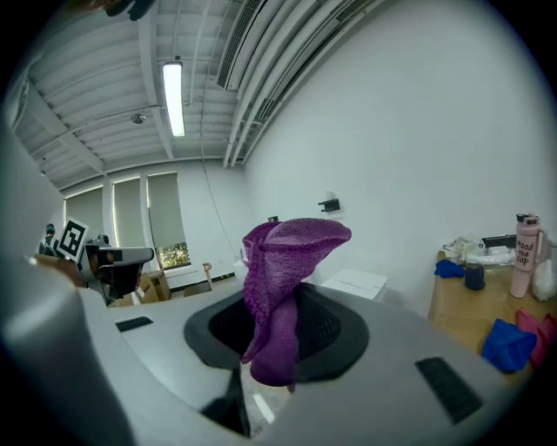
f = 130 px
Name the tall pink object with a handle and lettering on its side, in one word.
Tumbler
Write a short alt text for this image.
Gripper holding up a purple cloth
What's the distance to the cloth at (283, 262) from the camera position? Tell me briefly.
The depth is 0.1 m.
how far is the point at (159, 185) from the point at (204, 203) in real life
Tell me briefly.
Around 1.1 m.
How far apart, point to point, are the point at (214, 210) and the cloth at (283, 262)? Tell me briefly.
Straight line: 2.9 m.
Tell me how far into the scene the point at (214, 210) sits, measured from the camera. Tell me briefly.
I'd estimate 2.6 m.
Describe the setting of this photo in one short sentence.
It is an indoor room with white walls, tall windows and exposed ceiling beams and ducts.
